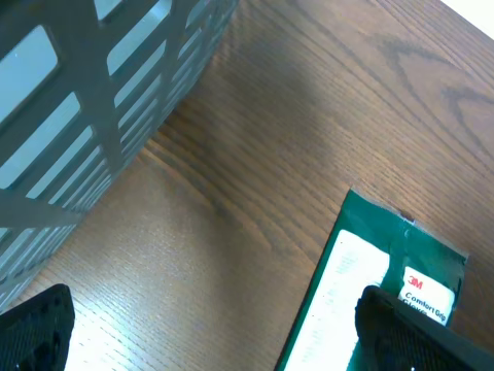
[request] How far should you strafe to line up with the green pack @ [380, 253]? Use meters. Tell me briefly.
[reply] Around 0.153 m right.
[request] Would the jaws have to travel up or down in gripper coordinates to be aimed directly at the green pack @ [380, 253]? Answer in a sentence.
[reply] The gripper should go down.
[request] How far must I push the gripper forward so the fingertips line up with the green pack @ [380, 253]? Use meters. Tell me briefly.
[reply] Approximately 0.174 m.
